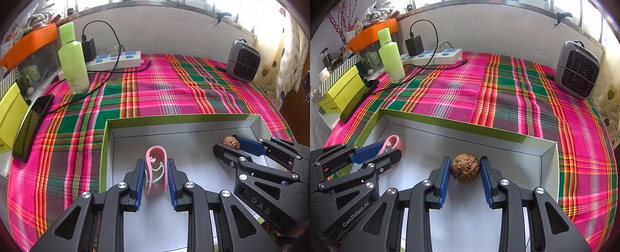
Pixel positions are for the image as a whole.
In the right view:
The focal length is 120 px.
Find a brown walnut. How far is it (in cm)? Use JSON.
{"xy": [465, 167], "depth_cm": 10.3}
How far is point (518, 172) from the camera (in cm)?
11.8
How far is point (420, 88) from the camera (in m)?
0.225
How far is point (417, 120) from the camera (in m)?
0.142
